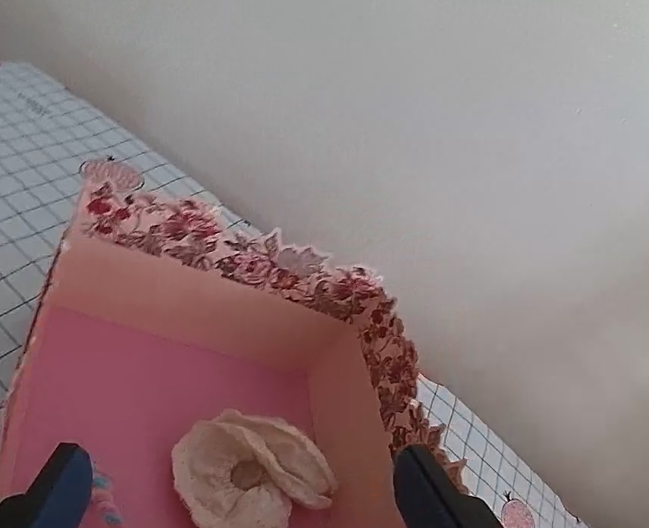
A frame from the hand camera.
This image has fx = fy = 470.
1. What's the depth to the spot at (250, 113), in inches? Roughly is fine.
21 inches
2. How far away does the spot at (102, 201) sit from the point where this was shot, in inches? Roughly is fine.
10 inches
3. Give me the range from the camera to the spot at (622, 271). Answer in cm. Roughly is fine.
46 centimetres
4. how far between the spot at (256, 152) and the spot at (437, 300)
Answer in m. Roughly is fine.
0.28 metres
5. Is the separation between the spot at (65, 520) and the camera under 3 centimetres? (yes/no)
no
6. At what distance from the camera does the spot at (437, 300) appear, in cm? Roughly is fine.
54 centimetres
